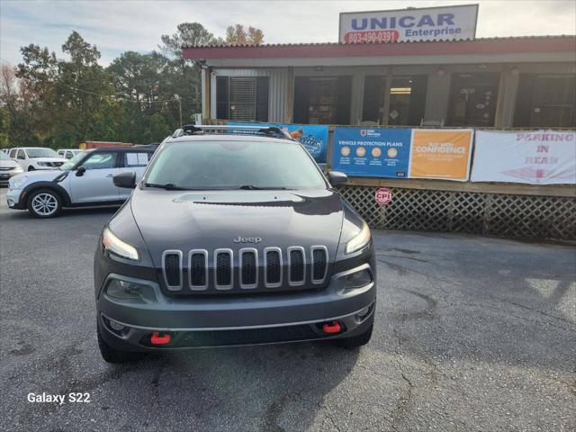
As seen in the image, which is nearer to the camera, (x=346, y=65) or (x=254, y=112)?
(x=346, y=65)

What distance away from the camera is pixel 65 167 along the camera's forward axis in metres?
8.77

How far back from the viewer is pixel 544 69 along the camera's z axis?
10.6 m

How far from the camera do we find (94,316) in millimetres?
3572

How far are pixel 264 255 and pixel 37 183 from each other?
26.6ft

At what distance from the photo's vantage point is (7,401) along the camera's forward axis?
91.2 inches

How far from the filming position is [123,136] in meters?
41.8

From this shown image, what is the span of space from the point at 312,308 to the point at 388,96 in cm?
918

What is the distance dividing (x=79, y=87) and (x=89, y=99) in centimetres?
155

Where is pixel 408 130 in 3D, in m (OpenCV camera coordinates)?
(2.55, -1.80, 7.92)

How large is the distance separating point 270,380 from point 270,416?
1.17ft

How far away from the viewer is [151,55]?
5812cm

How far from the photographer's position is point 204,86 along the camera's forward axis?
1116 cm

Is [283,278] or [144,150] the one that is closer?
[283,278]

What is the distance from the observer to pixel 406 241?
7.19 metres

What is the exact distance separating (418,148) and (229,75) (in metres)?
6.75

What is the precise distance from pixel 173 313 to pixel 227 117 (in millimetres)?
10639

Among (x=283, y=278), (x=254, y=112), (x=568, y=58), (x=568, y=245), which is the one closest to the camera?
(x=283, y=278)

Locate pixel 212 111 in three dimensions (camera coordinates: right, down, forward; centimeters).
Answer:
(-240, -335, 1194)

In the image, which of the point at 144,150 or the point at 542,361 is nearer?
the point at 542,361

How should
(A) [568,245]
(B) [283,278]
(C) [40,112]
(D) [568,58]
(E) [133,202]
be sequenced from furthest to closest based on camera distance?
(C) [40,112] > (D) [568,58] > (A) [568,245] > (E) [133,202] > (B) [283,278]

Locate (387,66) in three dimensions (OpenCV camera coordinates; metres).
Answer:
(2.75, -4.14, 10.32)

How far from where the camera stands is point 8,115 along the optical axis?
43250 millimetres
